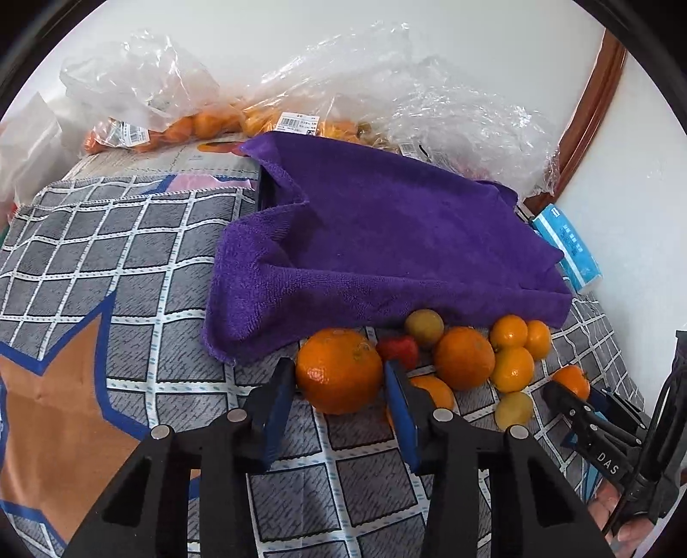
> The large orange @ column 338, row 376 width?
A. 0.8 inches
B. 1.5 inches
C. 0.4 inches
B. 1.5 inches
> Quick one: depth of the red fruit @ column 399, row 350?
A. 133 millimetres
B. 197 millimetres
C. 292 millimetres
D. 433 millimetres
A. 133 millimetres
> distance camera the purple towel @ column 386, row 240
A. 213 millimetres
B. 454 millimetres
A. 213 millimetres
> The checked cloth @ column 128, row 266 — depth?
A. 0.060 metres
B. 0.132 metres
B. 0.132 metres
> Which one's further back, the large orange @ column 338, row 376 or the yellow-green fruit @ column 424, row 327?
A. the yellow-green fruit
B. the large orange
A. the yellow-green fruit
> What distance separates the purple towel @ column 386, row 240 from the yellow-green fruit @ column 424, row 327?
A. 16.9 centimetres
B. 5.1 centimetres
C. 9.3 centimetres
C. 9.3 centimetres
